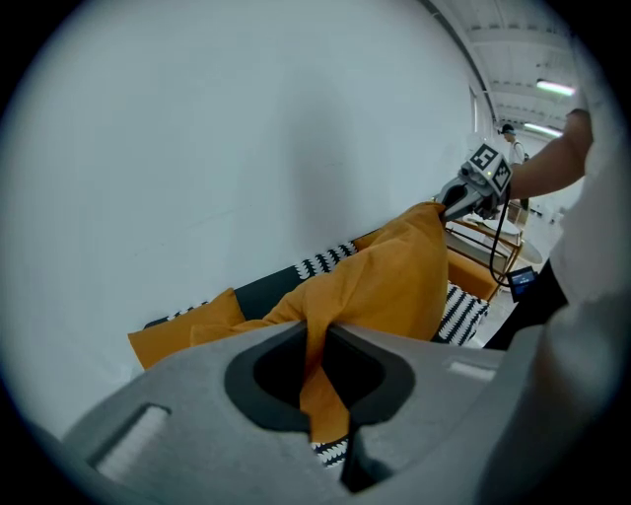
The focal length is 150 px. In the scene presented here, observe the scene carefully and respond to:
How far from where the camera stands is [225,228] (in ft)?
1.475

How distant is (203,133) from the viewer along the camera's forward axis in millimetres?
302

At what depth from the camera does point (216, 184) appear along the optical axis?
38.5cm

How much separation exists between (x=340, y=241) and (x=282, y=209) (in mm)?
331

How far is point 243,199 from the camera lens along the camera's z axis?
0.445 meters

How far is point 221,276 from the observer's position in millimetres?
501

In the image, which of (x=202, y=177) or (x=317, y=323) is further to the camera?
(x=202, y=177)

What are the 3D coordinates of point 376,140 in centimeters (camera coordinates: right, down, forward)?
(28.9, -51.0, 56.5)

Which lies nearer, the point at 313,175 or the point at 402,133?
the point at 313,175

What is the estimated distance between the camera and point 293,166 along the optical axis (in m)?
0.474

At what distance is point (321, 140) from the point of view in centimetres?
47.4

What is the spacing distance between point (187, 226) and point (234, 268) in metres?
0.220

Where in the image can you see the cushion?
(385,281)

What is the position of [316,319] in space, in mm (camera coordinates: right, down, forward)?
(2, 46, 95)

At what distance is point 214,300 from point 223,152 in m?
0.471

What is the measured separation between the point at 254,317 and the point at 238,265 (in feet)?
0.684

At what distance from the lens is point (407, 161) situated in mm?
703

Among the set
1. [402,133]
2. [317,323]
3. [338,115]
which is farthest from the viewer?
[402,133]
